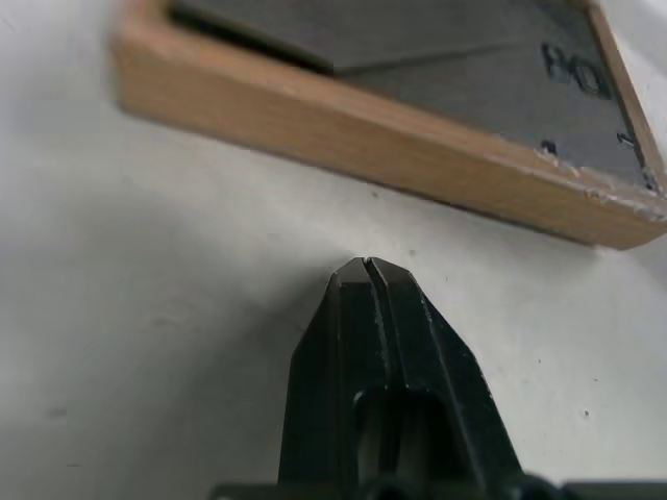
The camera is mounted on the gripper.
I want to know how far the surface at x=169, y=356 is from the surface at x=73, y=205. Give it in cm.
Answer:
3.8
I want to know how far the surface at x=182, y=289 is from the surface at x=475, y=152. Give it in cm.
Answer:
7.7
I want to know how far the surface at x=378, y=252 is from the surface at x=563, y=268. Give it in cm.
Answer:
6.8
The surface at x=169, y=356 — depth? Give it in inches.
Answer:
3.3
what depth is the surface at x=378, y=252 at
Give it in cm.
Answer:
10.6
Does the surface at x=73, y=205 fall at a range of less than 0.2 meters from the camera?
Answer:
yes
